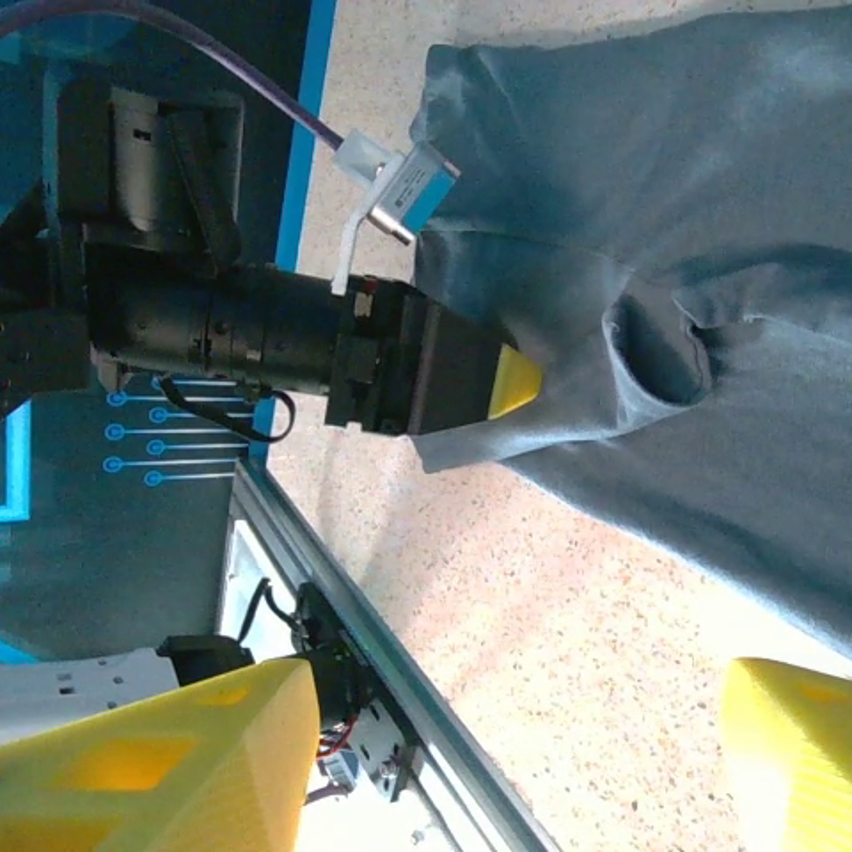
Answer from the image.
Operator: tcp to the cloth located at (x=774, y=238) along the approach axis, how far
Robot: 8.3 in
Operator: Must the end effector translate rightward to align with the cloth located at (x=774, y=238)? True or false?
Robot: True
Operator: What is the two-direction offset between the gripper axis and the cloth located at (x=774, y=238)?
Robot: Right 4.1 in / up 0.8 in
